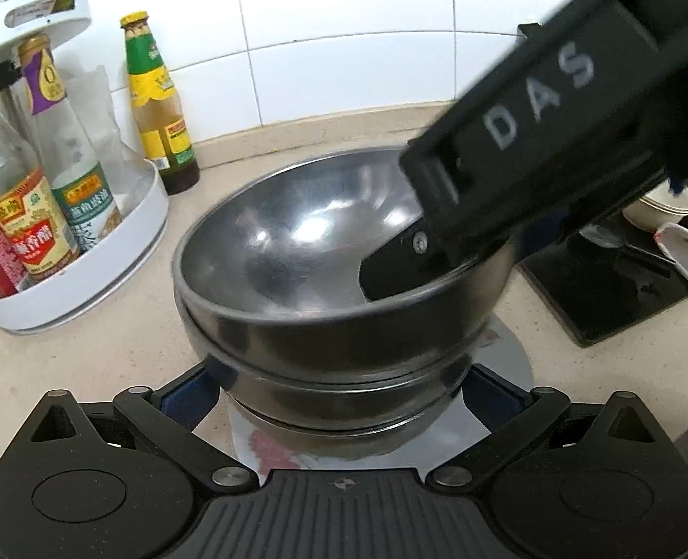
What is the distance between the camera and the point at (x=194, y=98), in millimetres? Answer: 504mm
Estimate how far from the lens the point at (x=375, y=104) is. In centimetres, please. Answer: 58.2cm
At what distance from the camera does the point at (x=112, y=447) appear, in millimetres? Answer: 63mm
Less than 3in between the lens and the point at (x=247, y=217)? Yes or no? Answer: no
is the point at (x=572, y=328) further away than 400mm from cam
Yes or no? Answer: no
